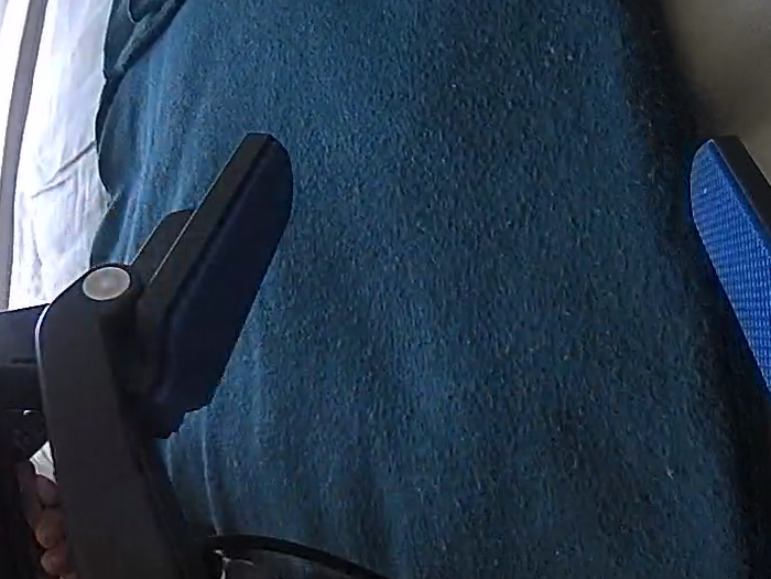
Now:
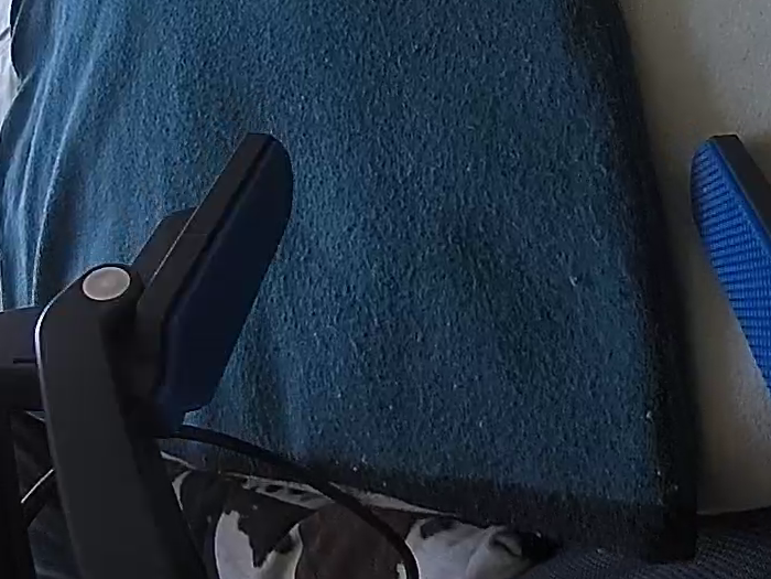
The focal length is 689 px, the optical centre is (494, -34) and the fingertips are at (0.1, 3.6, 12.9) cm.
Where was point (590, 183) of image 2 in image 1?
[686, 387]
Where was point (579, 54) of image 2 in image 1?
[673, 254]
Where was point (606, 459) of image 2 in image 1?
out of view
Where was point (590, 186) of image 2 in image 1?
[686, 390]
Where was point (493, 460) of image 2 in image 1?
out of view
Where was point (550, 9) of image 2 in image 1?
[642, 202]
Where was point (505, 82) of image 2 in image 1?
[600, 270]
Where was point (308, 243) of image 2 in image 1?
[410, 402]
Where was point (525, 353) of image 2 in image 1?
[625, 530]
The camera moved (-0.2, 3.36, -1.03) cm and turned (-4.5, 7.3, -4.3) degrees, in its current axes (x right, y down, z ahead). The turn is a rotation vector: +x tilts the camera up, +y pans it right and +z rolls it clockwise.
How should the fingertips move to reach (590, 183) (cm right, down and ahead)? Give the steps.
In image 1: (686, 387)
Lens distortion: too large to triangulate
Depth ≈ 14.5 cm
Right of the camera ≈ 2.1 cm
Down from the camera ≈ 4.8 cm
Offset = (right, down, depth) − fingertips = (2.1, 4.8, 14.5) − (0.1, 3.6, 12.9) = (2.0, 1.2, 1.6) cm
Between the fingers? maybe
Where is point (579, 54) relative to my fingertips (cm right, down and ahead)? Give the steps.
In image 1: (673, 254)
Lens distortion: too large to triangulate
Depth ≈ 15.8 cm
Right of the camera = (x − centre x) × depth ÷ focal length = (579 − 494) × 15.8 ÷ 689 = 1.9 cm
Down from the camera = (y − centre y) × depth ÷ focal length = (54 − (-34)) × 15.8 ÷ 689 = 2.0 cm
Offset = (right, down, depth) − fingertips = (1.9, 2.0, 15.8) − (0.1, 3.6, 12.9) = (1.8, -1.6, 2.9) cm
Between the fingers? no
